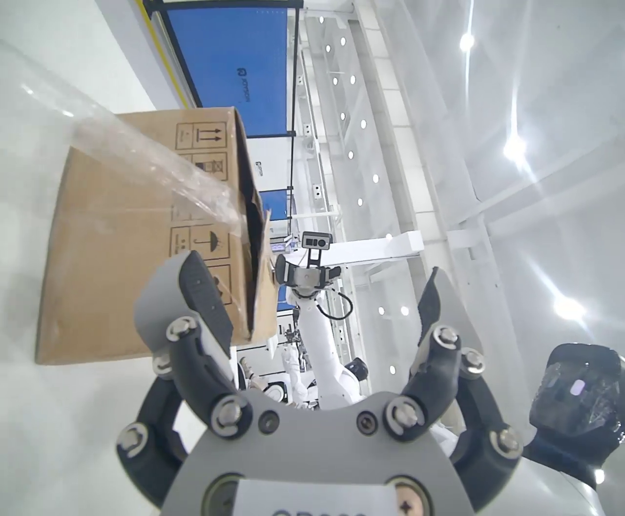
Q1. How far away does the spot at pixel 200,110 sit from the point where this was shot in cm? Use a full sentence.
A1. From the viewpoint of this photo, the spot at pixel 200,110 is 23.9 centimetres away.

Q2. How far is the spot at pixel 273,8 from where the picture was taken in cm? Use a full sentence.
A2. The camera's distance to the spot at pixel 273,8 comes out to 171.7 centimetres.

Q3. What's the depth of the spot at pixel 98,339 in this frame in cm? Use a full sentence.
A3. The camera sees the spot at pixel 98,339 at a depth of 16.6 centimetres.

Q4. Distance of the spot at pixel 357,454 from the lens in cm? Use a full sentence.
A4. The camera's distance to the spot at pixel 357,454 comes out to 5.3 centimetres.

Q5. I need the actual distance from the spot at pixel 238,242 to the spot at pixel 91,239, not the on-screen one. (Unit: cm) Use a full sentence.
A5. The 3D distance between the spot at pixel 238,242 and the spot at pixel 91,239 comes to 12.1 centimetres.

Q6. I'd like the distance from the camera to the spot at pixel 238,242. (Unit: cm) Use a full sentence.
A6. In this image, the depth of the spot at pixel 238,242 is roughly 20.1 centimetres.

